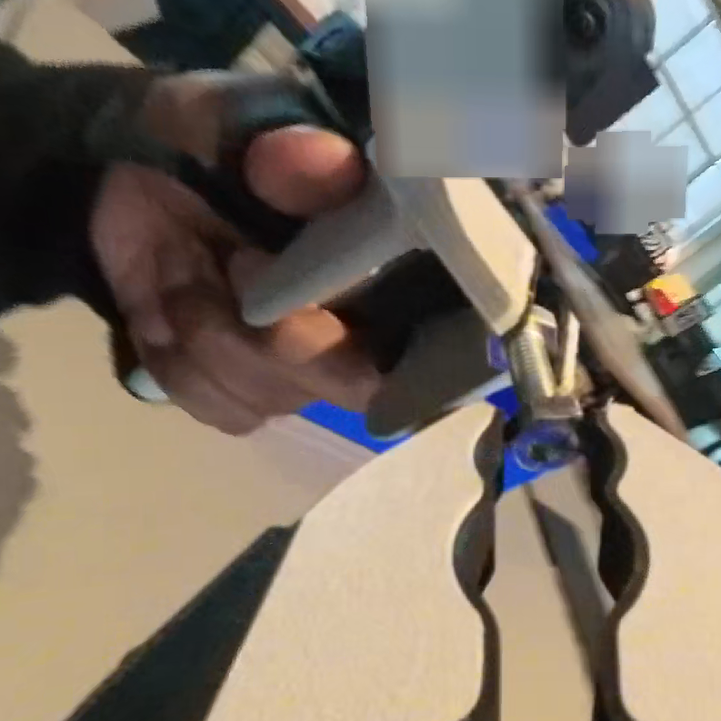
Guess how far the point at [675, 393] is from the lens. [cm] 319.3 cm
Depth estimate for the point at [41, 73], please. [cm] 27.9 cm
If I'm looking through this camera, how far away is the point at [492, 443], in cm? 11.4 cm
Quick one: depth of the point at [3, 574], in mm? 336 mm
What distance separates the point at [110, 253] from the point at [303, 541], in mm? 174 mm
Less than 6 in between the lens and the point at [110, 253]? no
